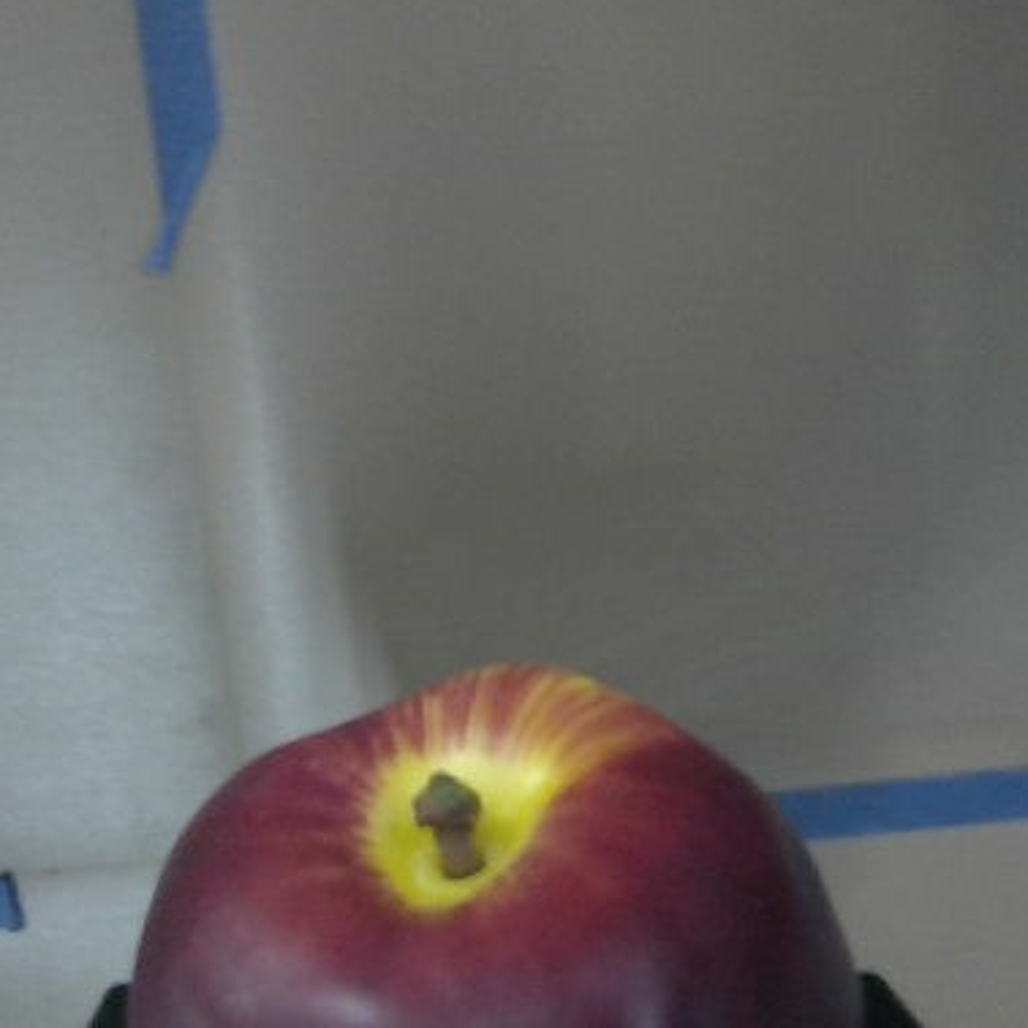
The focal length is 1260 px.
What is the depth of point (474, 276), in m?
0.184
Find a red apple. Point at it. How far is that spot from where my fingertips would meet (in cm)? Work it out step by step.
Where the fingertips would meet: at (487, 1026), depth: about 16.0 cm
Red apple: at (493, 953), depth: about 11.0 cm
Forward = object depth - fingertip depth = 11.0 - 16.0 = -5.0 cm
Right of the fingertips: about -0.3 cm
Down from the fingertips: about -2.4 cm
Distance = sqrt(forward^2 + right^2 + down^2) = sqrt((-5.0)^2 + (-0.3)^2 + (-2.4)^2) = 5.6 cm
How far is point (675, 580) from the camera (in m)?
0.197
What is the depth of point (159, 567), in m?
0.197
